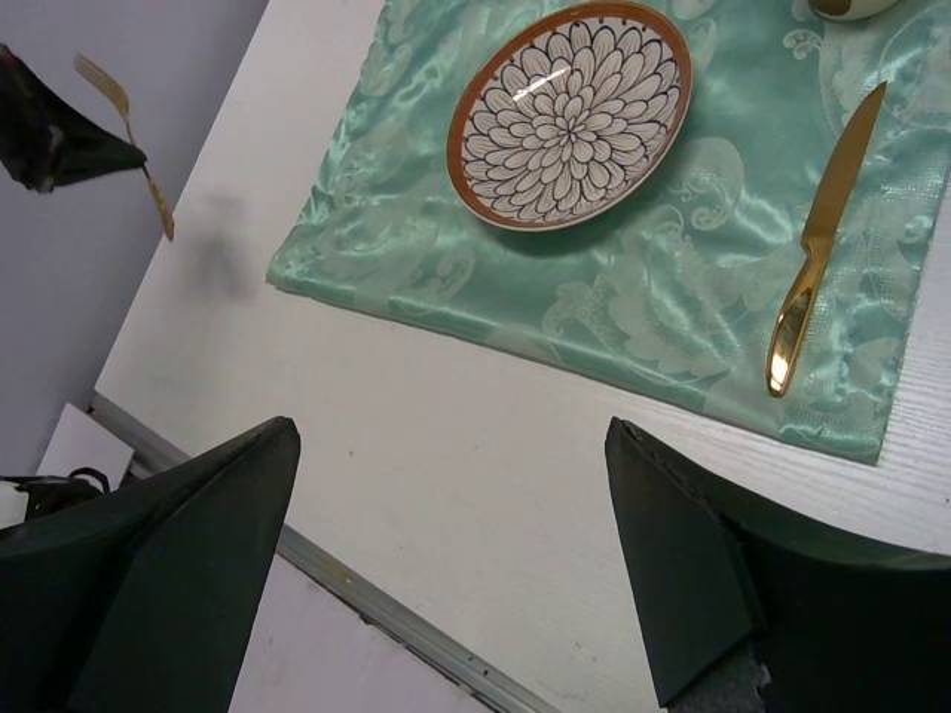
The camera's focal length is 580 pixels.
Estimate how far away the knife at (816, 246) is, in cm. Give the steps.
Real size ~ 20.3 cm
Opposite edges: (769, 391), (864, 100)
Size in pixels = sqrt((864 - 769)**2 + (391 - 100)**2) = 306 px
Distance = focal length * real size / size in pixels = 580 * 20.3 / 306 = 38.5 cm
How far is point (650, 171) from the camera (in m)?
0.407
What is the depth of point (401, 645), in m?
0.441
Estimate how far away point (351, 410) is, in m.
0.530
